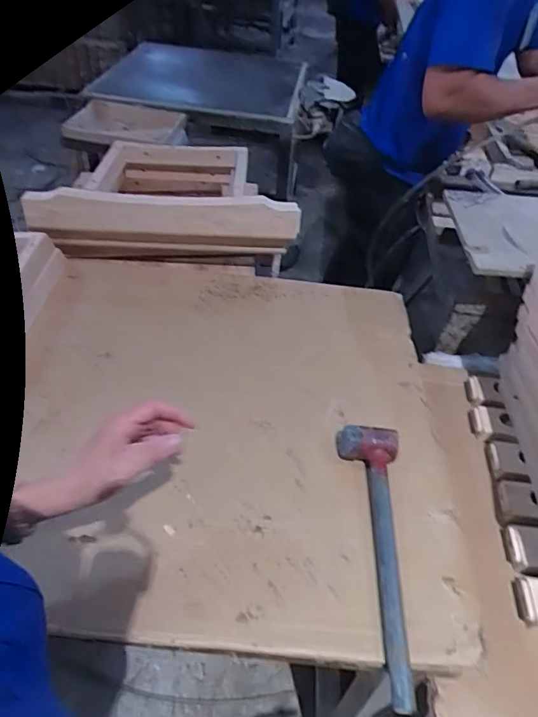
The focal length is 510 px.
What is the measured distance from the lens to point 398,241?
133.7 cm

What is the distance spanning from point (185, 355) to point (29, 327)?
25.7 cm

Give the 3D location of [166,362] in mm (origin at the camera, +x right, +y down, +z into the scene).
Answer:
(-160, 6, 790)

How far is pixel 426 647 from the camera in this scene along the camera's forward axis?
512 mm

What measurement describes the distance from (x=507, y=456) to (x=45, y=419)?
2.286 feet

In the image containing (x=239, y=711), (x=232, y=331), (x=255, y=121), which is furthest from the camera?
(x=255, y=121)

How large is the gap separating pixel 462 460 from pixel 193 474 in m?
0.440

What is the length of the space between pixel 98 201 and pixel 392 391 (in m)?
0.597

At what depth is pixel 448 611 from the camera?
1.767ft

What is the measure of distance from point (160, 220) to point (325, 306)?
13.11 inches

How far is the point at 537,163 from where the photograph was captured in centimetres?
126.9

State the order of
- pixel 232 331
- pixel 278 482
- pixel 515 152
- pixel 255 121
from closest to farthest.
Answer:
1. pixel 278 482
2. pixel 232 331
3. pixel 515 152
4. pixel 255 121

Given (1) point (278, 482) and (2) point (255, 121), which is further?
(2) point (255, 121)

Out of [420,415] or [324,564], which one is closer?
[324,564]

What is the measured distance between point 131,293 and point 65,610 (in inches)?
21.96

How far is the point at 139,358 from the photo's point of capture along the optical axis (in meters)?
0.799

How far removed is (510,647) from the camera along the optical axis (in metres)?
0.617

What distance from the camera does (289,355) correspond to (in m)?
0.775

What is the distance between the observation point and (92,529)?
1.922 feet

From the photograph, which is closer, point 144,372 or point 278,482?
point 278,482

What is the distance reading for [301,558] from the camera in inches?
22.60

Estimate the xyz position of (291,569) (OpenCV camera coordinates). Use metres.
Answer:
(0.025, 0.236, 0.566)

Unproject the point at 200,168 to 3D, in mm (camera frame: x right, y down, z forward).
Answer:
(-151, -415, 1108)
